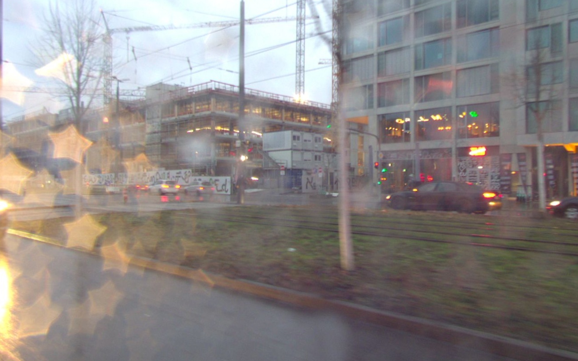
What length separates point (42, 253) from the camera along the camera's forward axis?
368 inches

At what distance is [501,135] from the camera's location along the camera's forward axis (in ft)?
121

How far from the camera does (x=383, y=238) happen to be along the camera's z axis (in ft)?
32.4

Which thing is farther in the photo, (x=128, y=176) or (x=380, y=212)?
(x=128, y=176)

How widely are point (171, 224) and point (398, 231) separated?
6.93 meters

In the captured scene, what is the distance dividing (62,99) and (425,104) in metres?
34.4

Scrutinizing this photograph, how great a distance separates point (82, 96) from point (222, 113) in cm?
6150

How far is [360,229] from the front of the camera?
39.3ft

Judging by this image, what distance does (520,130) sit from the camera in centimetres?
3389

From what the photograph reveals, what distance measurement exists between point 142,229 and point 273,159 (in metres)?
54.4

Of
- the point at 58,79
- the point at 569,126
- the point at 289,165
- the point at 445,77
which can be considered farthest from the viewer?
the point at 289,165

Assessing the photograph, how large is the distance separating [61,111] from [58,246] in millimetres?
5544

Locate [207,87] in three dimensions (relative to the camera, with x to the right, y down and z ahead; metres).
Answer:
(-13.27, -14.80, 73.18)

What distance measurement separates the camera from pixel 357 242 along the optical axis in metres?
9.65

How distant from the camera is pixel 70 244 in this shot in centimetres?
975

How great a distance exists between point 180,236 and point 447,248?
6.39 m

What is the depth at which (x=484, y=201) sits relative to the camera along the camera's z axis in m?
17.9

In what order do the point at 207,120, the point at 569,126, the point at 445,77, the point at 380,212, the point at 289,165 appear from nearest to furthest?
the point at 380,212, the point at 569,126, the point at 445,77, the point at 289,165, the point at 207,120

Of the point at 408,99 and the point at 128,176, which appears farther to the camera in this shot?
the point at 128,176

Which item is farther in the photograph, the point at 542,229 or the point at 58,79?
the point at 58,79

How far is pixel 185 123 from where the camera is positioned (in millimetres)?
75394

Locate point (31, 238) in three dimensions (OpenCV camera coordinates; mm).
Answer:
(-6403, 1409, 11401)

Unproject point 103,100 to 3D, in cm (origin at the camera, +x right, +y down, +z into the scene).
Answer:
(-567, -239, 1384)
